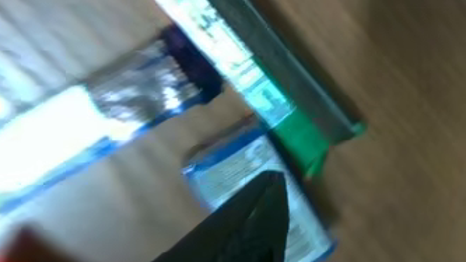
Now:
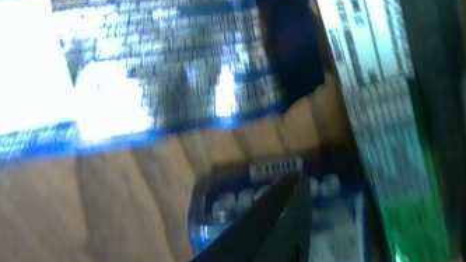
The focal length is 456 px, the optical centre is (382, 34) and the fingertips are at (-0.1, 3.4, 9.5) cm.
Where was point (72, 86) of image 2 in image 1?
[105, 119]
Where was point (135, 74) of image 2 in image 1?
[129, 105]
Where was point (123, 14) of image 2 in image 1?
[116, 81]
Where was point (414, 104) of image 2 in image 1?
[262, 68]
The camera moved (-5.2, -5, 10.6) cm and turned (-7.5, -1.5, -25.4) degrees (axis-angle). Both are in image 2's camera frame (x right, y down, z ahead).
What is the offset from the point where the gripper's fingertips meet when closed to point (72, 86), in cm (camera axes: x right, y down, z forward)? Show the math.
Same point in image 1: (105, 119)
Lens distortion: small
Corrected for the turn = (105, 119) rotated by (7.5, 1.5, 25.4) degrees = (124, -62)
Disparity in y = -62 - 86 = -148 px
Pixels from centre = -62 - 34 = -96 px
Depth = (focal length × move down - pixels from centre × move ahead) / disparity = (456 × (-5) - (-96) × 10.6) / (-148) = (-2280 - (-1017.6)) / (-148) = -1262.4 / (-148) = 8.5 cm
Right of the camera = (x - centre x) × depth / focal length = (72 - 382) × 8.5 / 456 = -5.8 cm
Down from the camera = (y - centre y) × depth / focal length = (86 - 34) × 8.5 / 456 = 1.0 cm
Offset = (right, down, depth) - fingertips = (-5.8, 1.0, 8.5) - (-0.1, 3.4, 9.5) = (-5.7, -2.4, -1.0) cm
Is that point where the fingertips would close? no
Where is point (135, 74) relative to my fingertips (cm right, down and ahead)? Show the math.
Same point in image 1: (129, 105)
Lens distortion: small
Corrected for the turn = (129, 105) rotated by (7.5, 1.5, 25.4) degrees = (150, -65)
Disparity in y = -65 - 74 = -139 px
Pixels from centre = -65 - 34 = -99 px
Depth = (focal length × move down - pixels from centre × move ahead) / disparity = (456 × (-5) - (-99) × 10.6) / (-139) = (-2280 - (-1049.4)) / (-139) = -1230.6 / (-139) = 8.9 cm
Right of the camera = (x - centre x) × depth / focal length = (135 - 382) × 8.9 / 456 = -4.8 cm
Down from the camera = (y - centre y) × depth / focal length = (74 - 34) × 8.9 / 456 = 0.8 cm
Offset = (right, down, depth) - fingertips = (-4.8, 0.8, 8.9) - (-0.1, 3.4, 9.5) = (-4.7, -2.6, -0.6) cm
Is that point where the fingertips would close? no
